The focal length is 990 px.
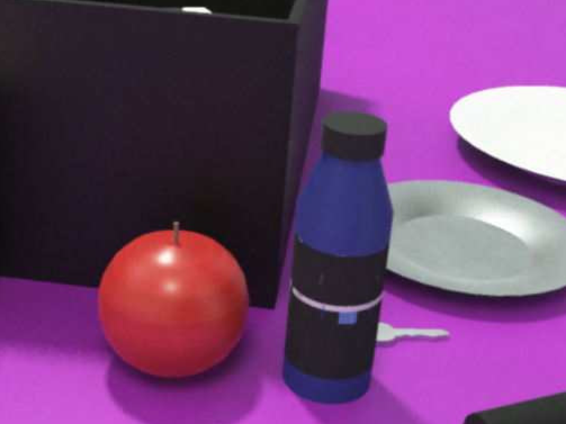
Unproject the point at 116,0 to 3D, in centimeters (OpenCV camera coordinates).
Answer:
(-15.5, -19.6, 90.7)

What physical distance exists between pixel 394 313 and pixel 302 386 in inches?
4.06

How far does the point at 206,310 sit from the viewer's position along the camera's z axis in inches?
18.58

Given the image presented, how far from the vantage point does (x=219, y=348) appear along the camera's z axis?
1.590 feet

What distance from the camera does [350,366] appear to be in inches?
19.27

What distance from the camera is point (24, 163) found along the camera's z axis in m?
0.548

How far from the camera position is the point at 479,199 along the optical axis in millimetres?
705

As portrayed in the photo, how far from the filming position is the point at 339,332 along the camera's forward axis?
479 millimetres

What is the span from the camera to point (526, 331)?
0.574 meters

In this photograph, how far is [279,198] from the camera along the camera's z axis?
1.778 ft

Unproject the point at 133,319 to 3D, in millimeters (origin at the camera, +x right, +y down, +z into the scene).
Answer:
(-72, 52, 471)

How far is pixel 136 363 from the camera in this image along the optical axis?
48.6 centimetres

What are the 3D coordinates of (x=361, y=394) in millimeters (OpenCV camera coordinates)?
(40, 92, 504)
